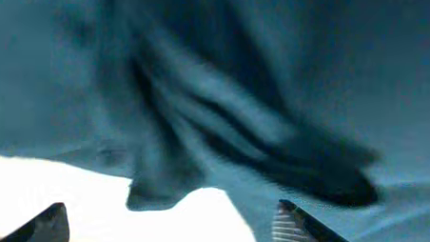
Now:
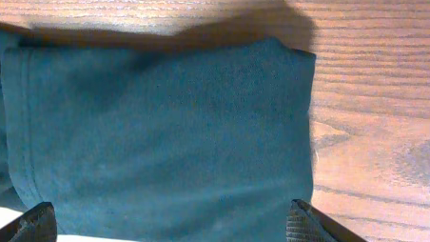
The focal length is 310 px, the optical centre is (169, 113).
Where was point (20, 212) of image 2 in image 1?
[57, 162]
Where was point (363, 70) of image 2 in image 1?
out of view
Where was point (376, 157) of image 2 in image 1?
out of view
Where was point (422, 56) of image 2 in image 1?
out of view
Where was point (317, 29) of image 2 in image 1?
out of view
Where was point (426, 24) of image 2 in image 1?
out of view
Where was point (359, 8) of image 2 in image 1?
out of view
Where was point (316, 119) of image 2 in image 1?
out of view
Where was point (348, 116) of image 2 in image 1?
out of view
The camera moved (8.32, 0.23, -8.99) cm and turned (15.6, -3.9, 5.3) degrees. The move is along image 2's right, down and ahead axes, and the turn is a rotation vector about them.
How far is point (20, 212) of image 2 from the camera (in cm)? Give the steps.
In image 1: (57, 162)
Lens distortion: small
Without the rotation = (57, 162) rotated by (-15.6, 3.9, -5.3) degrees = (81, 263)
Disparity in x = 81 − 20 = 61 px
Pixels from centre = 81 − 169 = -88 px
Depth = (focal length × move right − pixels from centre × move ahead) ÷ disparity = (310 × 8.32 − (-88) × (-8.99)) ÷ 61 = (2579.2 − 791.12) ÷ 61 = 1788.08 ÷ 61 = 29.3 cm
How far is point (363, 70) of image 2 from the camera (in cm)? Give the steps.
In image 1: out of view, so can't triangulate
Depth ≈ 21.1 cm
